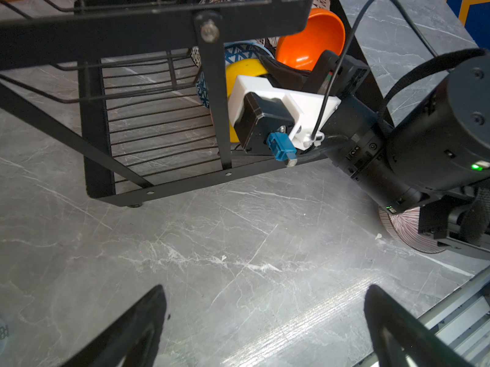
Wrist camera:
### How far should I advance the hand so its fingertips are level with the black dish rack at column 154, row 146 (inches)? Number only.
9.5

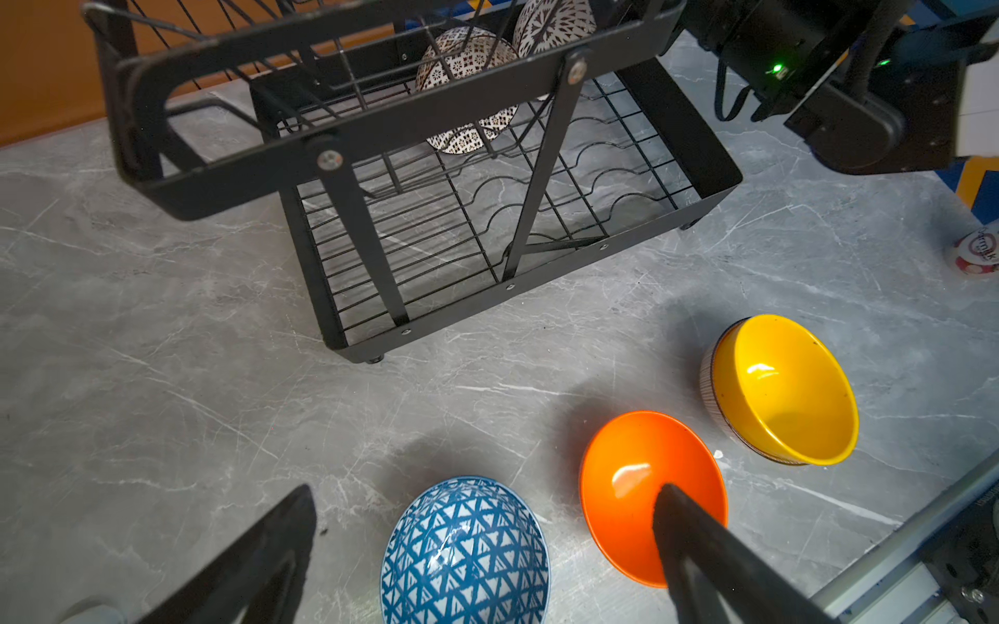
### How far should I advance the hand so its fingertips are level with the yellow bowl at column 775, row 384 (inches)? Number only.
7.5

